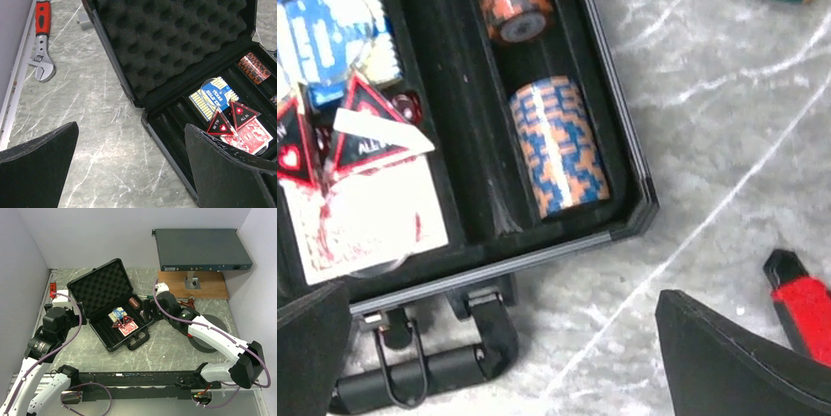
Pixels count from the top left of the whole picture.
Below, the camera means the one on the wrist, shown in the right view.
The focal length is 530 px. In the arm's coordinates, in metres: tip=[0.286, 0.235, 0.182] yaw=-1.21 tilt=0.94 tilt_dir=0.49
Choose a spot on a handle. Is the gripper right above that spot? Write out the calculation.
Handle: at (421, 364)
Spot straight below the gripper: (566, 281)
Offset right in the image: about -0.081 m
Offset up in the image: about -0.047 m
Image right, in the arm's axes = (cos(yaw), sin(yaw)) = (cos(-1.21), sin(-1.21)) = (0.353, -0.936)
Image up, in the arm's axes = (-sin(yaw), cos(yaw)) = (0.936, 0.353)
Move = offset right * image right + offset up * image up = -0.081 * (0.353, -0.936) + (-0.047) * (0.936, 0.353) = (-0.073, 0.059) m
Goal = tip + move = (0.286, 0.235) + (-0.073, 0.059) = (0.213, 0.294) m
Length of the move = sqrt((-0.073)^2 + 0.059^2) = 0.094 m
Lined up (within 0.02 m)? 0.094 >= 0.02, so no
